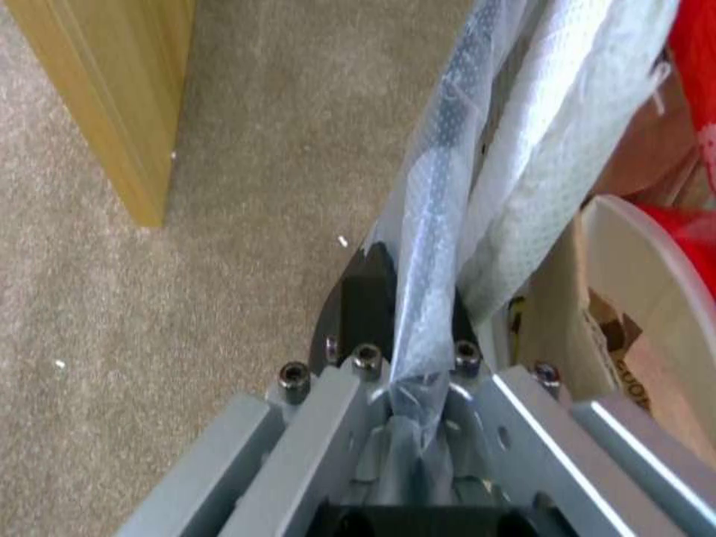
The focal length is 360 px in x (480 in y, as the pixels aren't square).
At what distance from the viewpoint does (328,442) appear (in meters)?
0.07

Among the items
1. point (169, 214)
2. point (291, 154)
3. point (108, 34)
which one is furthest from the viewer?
point (291, 154)

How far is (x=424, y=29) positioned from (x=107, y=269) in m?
0.46

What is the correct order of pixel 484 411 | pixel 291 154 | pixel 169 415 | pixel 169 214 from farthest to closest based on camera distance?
1. pixel 291 154
2. pixel 169 214
3. pixel 169 415
4. pixel 484 411

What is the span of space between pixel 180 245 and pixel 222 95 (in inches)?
5.97

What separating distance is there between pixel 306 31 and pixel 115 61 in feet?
0.90

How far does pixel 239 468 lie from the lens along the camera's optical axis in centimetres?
7.1

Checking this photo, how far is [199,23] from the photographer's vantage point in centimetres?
45.7

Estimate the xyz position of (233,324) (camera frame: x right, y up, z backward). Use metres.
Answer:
(-0.117, -0.038, -0.351)

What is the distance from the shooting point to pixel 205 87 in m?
0.43

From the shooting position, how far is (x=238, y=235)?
14.91 inches

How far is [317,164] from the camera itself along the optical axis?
42.1 centimetres

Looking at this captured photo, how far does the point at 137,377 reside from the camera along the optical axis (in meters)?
0.32

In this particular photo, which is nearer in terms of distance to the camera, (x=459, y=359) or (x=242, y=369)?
(x=459, y=359)

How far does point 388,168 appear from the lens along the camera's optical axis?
0.44 meters

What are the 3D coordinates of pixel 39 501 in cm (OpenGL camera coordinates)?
(-24.8, -13.6, -28.4)

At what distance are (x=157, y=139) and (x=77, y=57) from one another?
0.13 meters

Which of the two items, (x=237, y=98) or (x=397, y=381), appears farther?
(x=237, y=98)

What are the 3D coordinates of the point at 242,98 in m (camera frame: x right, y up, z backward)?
(-0.135, 0.155, -0.433)

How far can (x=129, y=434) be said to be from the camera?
308 millimetres

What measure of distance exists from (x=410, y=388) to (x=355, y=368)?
0.56 inches

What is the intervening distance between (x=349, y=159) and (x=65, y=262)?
0.30 meters

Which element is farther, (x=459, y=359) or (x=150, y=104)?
(x=150, y=104)
